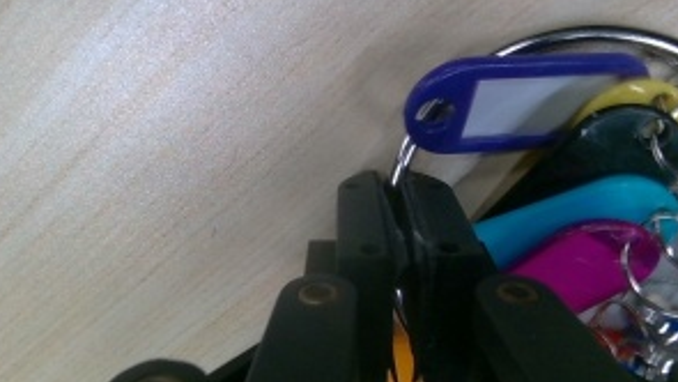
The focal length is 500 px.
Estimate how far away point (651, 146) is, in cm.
8.0
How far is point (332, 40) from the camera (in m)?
0.099
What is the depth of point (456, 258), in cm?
7.1
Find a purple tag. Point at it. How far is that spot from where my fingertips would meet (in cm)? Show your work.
Where the fingertips would meet: pixel (385, 215), depth: about 11.4 cm
Purple tag: pixel (522, 102), depth: about 8.4 cm
Ahead = object depth - fingertip depth = 8.4 - 11.4 = -3.0 cm
Right of the fingertips: about 2.1 cm
Down from the fingertips: about -2.1 cm
Distance = sqrt(ahead^2 + right^2 + down^2) = sqrt((-3.0)^2 + 2.1^2 + (-2.1)^2) = 4.2 cm
